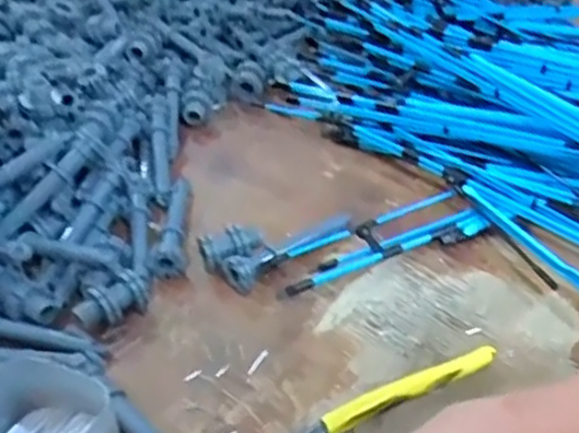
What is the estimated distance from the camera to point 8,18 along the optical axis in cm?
65.9

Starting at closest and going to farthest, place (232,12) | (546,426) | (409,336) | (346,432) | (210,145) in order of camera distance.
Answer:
(546,426)
(346,432)
(409,336)
(210,145)
(232,12)

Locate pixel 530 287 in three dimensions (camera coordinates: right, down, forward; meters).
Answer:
(0.150, 0.044, 0.440)

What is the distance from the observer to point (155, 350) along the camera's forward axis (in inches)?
16.51

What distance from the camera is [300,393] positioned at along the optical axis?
1.278ft

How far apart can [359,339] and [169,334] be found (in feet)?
0.350

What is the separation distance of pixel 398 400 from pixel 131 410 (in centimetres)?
13.1

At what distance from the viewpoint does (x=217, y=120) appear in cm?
62.4

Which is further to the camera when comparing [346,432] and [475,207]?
[475,207]

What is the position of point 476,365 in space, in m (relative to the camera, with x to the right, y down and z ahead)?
(0.101, 0.081, 0.385)

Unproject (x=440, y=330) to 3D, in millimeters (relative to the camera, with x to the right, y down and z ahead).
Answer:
(88, 67, 421)

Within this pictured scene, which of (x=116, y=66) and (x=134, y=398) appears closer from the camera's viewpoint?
(x=134, y=398)

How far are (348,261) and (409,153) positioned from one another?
0.116 m

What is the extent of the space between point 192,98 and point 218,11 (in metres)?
0.143

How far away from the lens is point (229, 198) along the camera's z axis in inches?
20.52

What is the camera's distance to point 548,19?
656mm

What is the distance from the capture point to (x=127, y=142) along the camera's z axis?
0.549 m

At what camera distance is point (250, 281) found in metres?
0.451

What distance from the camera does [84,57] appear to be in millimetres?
605

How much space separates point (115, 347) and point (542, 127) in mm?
306

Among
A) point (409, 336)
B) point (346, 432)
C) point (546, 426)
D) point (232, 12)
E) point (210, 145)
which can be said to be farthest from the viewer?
point (232, 12)

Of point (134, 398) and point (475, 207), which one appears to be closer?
point (134, 398)

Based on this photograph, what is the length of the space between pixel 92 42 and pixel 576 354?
46.5cm
